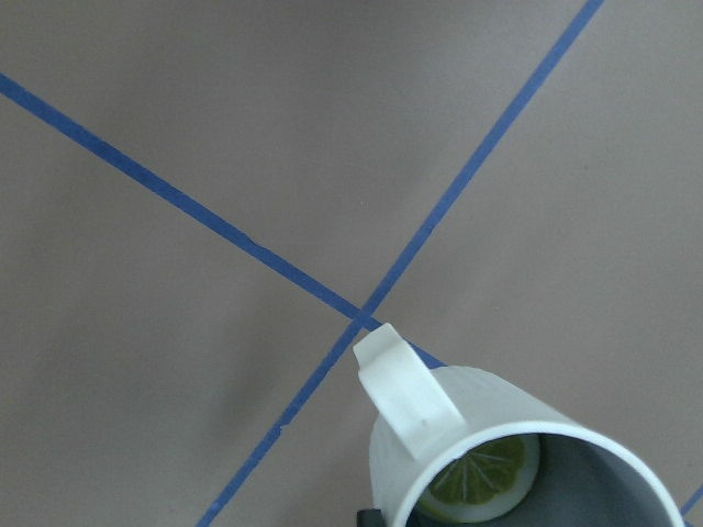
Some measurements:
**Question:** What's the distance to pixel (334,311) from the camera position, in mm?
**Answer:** About 367 mm from the camera.

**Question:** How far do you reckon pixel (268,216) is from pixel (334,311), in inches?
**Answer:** Around 3.3 in, point to point.

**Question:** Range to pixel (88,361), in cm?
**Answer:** It's about 34.1 cm away.

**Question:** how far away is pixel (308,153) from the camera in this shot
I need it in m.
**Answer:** I'd say 0.335 m.

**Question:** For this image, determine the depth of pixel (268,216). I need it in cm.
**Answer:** Close to 34.0 cm.

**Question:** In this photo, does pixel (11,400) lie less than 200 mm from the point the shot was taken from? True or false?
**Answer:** false

